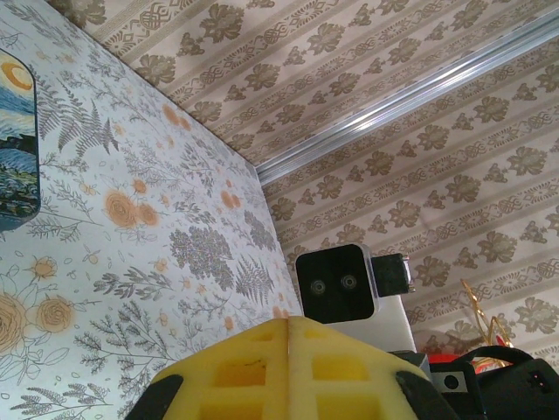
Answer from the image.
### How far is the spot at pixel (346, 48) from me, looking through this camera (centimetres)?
Around 65.4 centimetres.

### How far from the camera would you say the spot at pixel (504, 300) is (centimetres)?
Close to 65.6 centimetres.

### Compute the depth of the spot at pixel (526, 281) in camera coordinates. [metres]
Roughly 0.653 metres.

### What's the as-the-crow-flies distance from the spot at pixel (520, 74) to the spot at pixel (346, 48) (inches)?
Roughly 16.3 inches.

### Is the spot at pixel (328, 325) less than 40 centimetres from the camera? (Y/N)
Y

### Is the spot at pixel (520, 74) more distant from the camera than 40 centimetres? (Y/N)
Y

